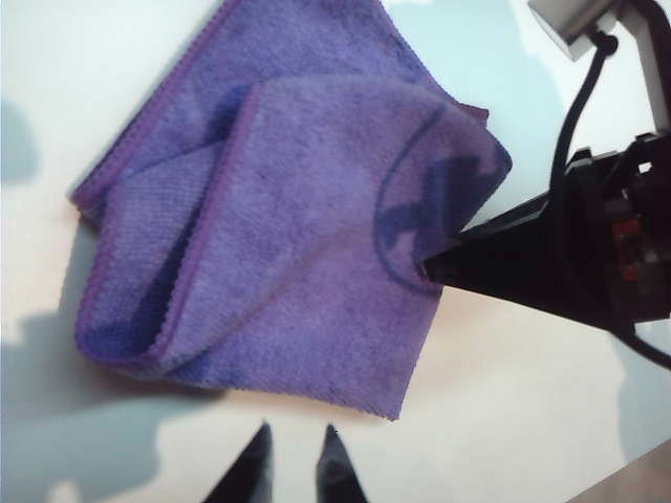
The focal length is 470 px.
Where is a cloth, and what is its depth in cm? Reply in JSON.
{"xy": [271, 201], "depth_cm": 16.6}
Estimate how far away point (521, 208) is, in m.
0.23
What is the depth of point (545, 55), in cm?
31.1
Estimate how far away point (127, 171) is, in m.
0.15
